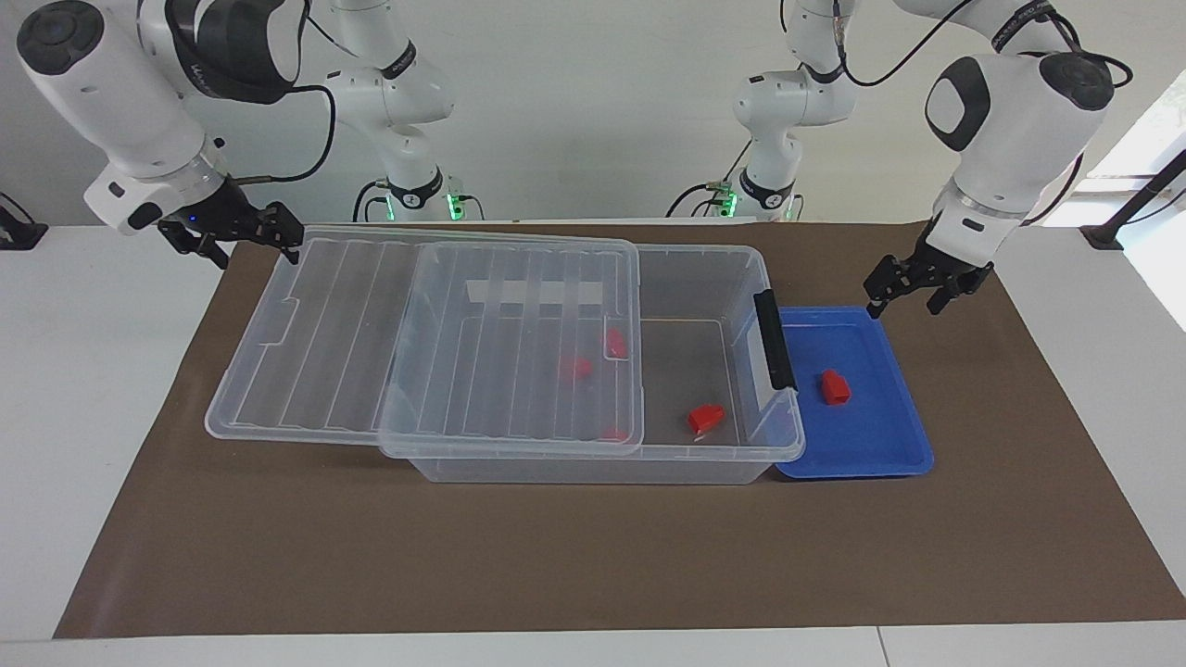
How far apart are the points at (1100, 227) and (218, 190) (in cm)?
167.3
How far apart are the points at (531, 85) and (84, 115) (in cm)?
130.1
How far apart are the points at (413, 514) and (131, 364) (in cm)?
61.1
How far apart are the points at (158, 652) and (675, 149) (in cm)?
171.6
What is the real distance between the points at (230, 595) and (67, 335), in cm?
63.5
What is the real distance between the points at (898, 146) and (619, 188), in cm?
92.0
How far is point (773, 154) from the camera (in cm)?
121.2
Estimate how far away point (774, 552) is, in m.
0.851
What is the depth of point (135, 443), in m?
0.927
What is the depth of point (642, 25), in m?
1.516
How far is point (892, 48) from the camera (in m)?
1.603
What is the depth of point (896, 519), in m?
0.881
